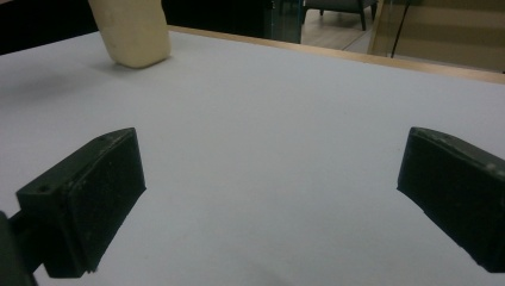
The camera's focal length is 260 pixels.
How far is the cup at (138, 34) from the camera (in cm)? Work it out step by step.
Real span ≈ 10.1 cm
Edge pixels: (100, 34), (168, 34)
Apparent span = 168 - 100 = 68 px
Depth = focal length * real span / apparent span = 260 * 10.1 / 68 = 38.6 cm
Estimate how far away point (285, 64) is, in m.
0.401
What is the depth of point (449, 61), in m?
1.260
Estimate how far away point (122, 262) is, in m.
0.158
